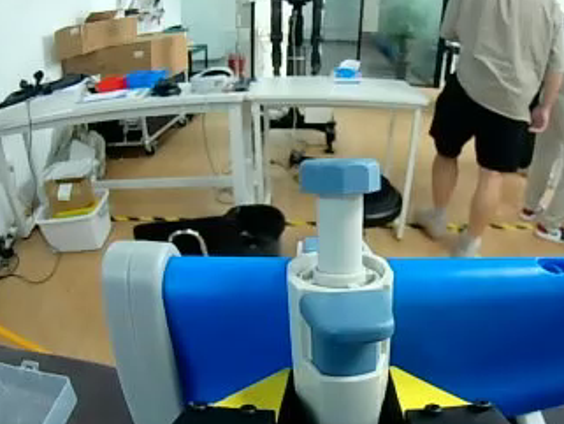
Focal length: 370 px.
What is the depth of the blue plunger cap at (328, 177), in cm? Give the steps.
Real size ≈ 1.9 cm
Edges: (301, 177), (378, 177)
Size in pixels = 378 - 301 = 77 px
Distance from the camera = focal length × real size / size in pixels = 370 × 1.9 / 77 = 9.1 cm
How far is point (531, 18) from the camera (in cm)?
114.3
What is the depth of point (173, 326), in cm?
10.5
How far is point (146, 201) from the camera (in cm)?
214.6
